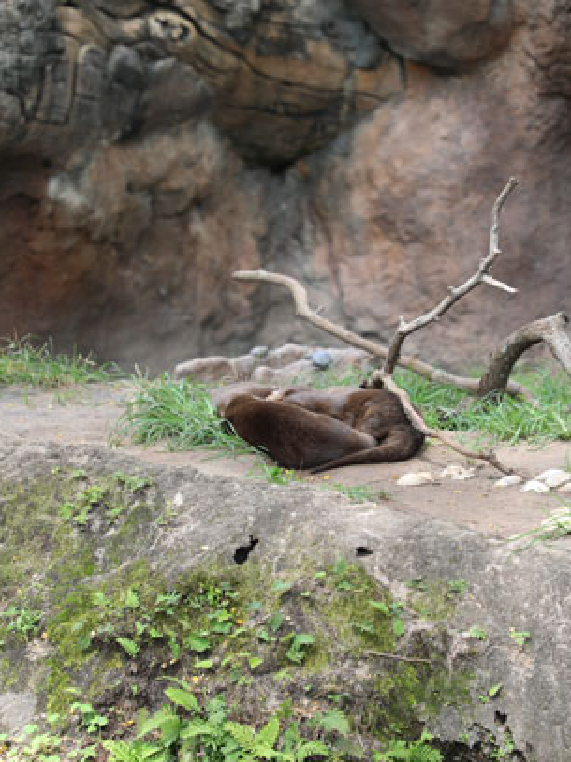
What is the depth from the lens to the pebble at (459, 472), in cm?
456.6
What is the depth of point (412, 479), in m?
4.480
